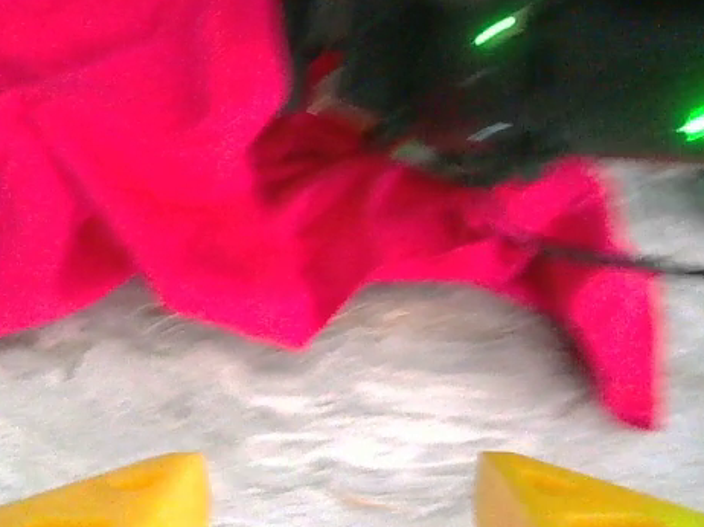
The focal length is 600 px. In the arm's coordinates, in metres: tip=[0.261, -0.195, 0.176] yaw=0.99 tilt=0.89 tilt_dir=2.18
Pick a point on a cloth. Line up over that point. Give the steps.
Cloth: pixel (61, 180)
Where the gripper would land: (169, 486)
Error right in the image ≈ -0.053 m
Error up in the image ≈ 0.101 m
Image right, in the arm's axes = (cos(yaw), sin(yaw)) = (cos(0.99), sin(0.99)) = (0.549, 0.836)
Image up, in the arm's axes = (-sin(yaw), cos(yaw)) = (-0.836, 0.549)
Move = error right × image right + error up × image up = -0.053 × (0.549, 0.836) + 0.101 × (-0.836, 0.549) = (-0.114, 0.011) m
Target = tip + move = (0.261, -0.195) + (-0.114, 0.011) = (0.147, -0.184) m
Length of the move = √((-0.114)² + 0.011²) = 0.115 m
Lined up to begin with (within 0.02 m)? 0.115 ≥ 0.02, so no
